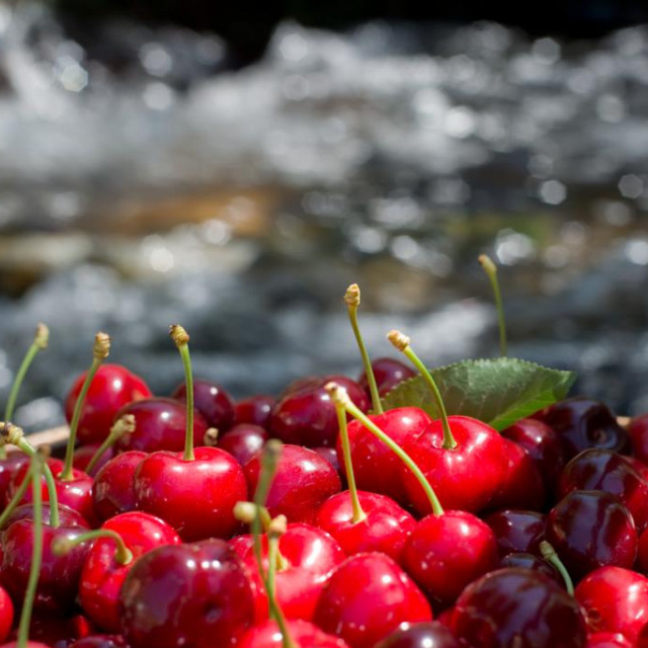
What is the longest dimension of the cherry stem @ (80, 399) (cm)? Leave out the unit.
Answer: 3.2
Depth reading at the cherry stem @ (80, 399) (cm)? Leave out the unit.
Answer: 37.7
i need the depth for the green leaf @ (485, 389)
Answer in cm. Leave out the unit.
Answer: 38.2
